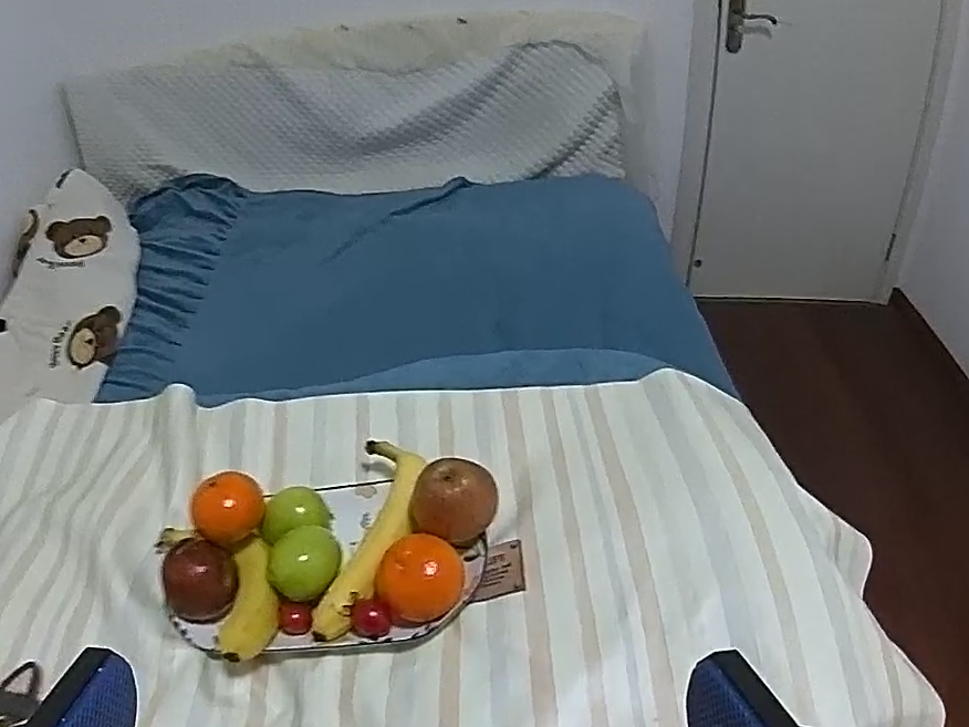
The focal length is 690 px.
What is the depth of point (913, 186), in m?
1.600
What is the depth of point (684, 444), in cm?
54.3
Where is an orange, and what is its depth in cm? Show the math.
Pixel: (423, 570)
Edges: (394, 544), (447, 611)
Size in the image = sqrt((447 - 394)**2 + (611 - 544)**2) = 85 px
Real size ~ 6.1 cm
Distance = focal length * real size / size in the image = 690 * 6.1 / 85 = 49.5 cm
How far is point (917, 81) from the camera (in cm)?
135.4
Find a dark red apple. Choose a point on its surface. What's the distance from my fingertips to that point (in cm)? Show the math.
Where the fingertips would meet: at (413, 647), depth ~ 12.9 cm
Dark red apple: at (201, 580), depth ~ 50.9 cm
Forward = object depth - fingertip depth = 50.9 - 12.9 = 38.0 cm
Right of the fingertips ~ -16.1 cm
Down from the fingertips ~ 5.8 cm
Distance = sqrt(forward**2 + right**2 + down**2) = sqrt(38.0**2 + (-16.1)**2 + 5.8**2) = 41.7 cm
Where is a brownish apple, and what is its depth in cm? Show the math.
Pixel: (454, 505)
Edges: (416, 483), (494, 516)
Size in the image = sqrt((494 - 416)**2 + (516 - 483)**2) = 85 px
Real size ~ 6.1 cm
Distance = focal length * real size / size in the image = 690 * 6.1 / 85 = 49.5 cm
